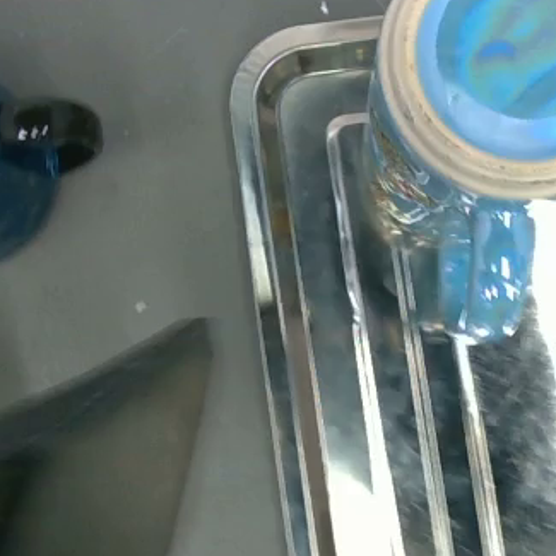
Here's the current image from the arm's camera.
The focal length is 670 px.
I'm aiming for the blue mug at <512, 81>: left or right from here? right
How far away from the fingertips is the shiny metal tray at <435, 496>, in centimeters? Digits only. 17.3
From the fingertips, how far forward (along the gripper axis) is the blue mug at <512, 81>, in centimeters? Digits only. 8.1
